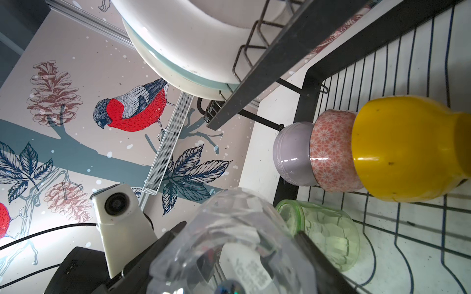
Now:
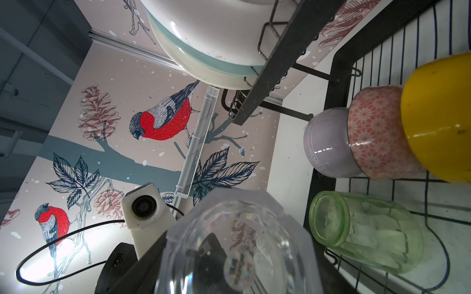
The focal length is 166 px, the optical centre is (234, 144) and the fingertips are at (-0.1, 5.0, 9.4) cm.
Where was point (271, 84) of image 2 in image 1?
[243, 103]
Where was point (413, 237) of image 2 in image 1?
[353, 242]
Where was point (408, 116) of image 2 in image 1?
[356, 144]
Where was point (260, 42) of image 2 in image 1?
[235, 64]
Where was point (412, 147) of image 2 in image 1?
[356, 169]
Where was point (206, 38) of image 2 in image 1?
[182, 52]
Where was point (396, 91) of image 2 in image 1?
[351, 118]
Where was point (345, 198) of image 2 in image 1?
[302, 207]
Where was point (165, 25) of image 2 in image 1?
[138, 32]
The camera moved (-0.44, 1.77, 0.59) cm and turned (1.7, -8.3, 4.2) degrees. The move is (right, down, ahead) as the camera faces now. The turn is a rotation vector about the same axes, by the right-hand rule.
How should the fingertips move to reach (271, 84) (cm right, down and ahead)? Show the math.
Same point in image 1: (243, 103)
Lens distortion: small
Without the rotation = (243, 103) rotated by (-1.7, 8.3, -4.2) degrees = (264, 106)
Parallax in y = 106 - 84 = 22 px
Pixels from centre = 106 - 144 = -38 px
Depth = (focal length · move down - pixels from centre · move ahead) / parallax = (166 · 1.77 - (-38) · 0.59) / 22 = (293.82 - (-22.42)) / 22 = 316.24 / 22 = 14.4 cm
Right of the camera ≈ 3.2 cm
Down from the camera ≈ -4.9 cm
From the fingertips = (right, down, depth) - fingertips = (3.2, -4.9, 14.4) - (-0.1, 5.0, 9.4) = (3.3, -9.9, 5.0) cm
Is that point where the fingertips would close? no
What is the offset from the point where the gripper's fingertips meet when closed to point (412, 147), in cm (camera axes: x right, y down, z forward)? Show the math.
Same point in image 1: (356, 169)
Lens distortion: small, but non-square pixels can throw off triangulation
Depth by eye ≈ 14.6 cm
Right of the camera = (x - centre x) · depth / focal length = (412 - 234) · 14.6 / 166 = 15.7 cm
Down from the camera = (y - centre y) · depth / focal length = (147 - 144) · 14.6 / 166 = 0.3 cm
From the fingertips = (right, down, depth) - fingertips = (15.7, 0.3, 14.6) - (-0.1, 5.0, 9.4) = (15.8, -4.7, 5.2) cm
Is that point where the fingertips would close? no
